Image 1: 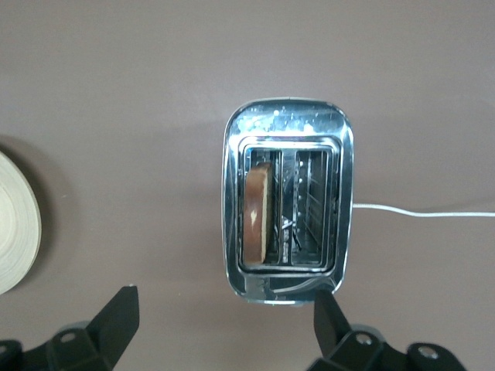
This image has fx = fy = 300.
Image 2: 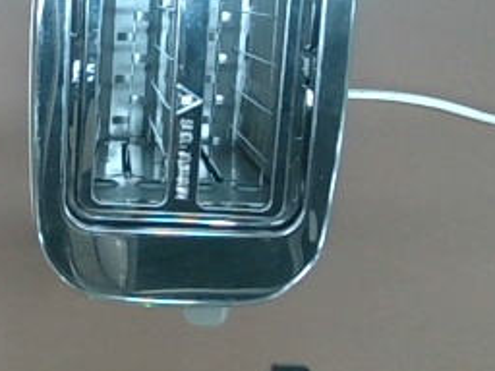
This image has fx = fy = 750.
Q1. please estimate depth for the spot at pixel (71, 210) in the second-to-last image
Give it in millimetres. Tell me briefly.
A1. It's about 544 millimetres away.

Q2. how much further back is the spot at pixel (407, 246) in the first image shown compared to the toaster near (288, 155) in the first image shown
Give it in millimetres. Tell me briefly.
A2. Looks like 201 millimetres.

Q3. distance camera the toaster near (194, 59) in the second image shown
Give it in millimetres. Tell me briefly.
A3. 356 millimetres, roughly.

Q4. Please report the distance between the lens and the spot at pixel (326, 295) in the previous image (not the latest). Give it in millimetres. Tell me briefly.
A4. The spot at pixel (326, 295) in the previous image (not the latest) sits about 135 millimetres away.

